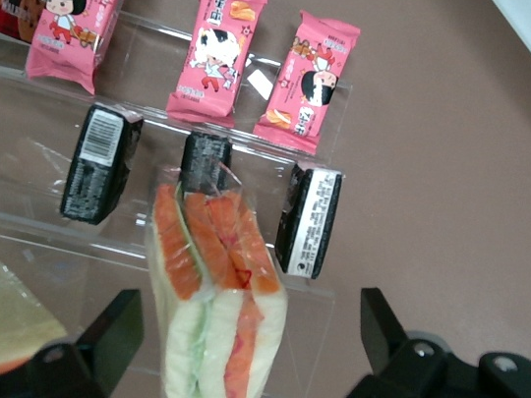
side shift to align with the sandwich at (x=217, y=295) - 0.5 in to the left.
